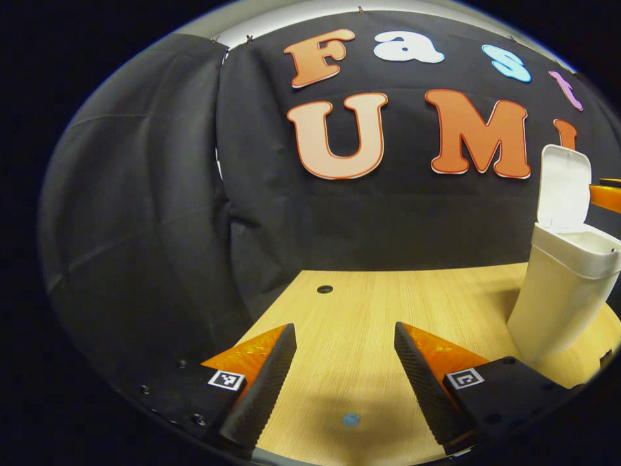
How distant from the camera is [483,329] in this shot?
0.283m

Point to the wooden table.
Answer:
(382, 304)

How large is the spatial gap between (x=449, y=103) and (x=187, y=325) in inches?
42.04

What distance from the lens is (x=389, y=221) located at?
0.580 meters

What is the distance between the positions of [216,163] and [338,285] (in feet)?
1.979

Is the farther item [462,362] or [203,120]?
[203,120]

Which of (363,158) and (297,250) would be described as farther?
(297,250)

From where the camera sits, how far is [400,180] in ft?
1.706

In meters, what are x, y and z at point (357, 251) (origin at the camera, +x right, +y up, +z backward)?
(0.151, -0.068, -0.653)

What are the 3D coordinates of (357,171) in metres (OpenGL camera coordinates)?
(0.130, 0.200, -0.559)

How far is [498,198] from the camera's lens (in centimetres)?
41.7

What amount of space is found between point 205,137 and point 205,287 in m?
0.539

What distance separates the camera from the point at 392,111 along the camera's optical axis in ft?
1.483

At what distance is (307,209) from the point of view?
65.9 cm

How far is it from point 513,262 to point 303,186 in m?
0.802

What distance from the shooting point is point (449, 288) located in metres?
0.471

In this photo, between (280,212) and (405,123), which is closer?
(405,123)

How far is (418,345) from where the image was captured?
0.316 ft
